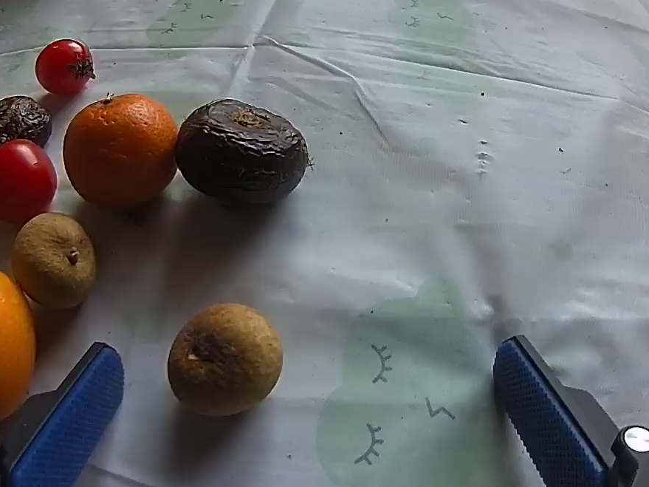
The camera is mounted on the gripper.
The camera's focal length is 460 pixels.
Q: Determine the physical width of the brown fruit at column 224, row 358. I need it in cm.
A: 2.6 centimeters.
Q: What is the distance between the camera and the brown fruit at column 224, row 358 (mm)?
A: 94 millimeters.
